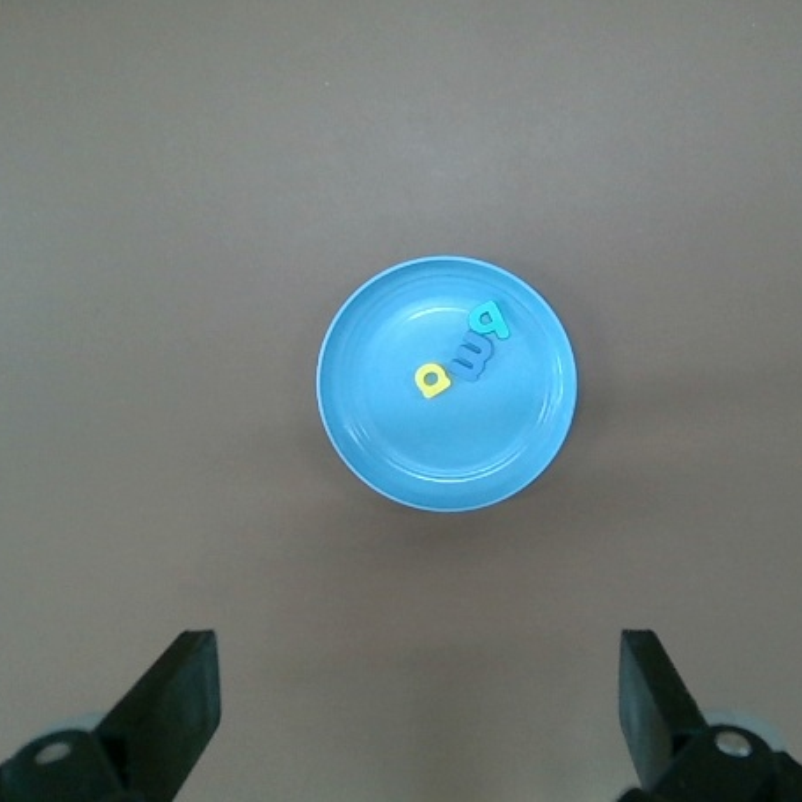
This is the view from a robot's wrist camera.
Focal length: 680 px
The blue plate near (456, 449) is located 15 inches from the end effector's fingertips.
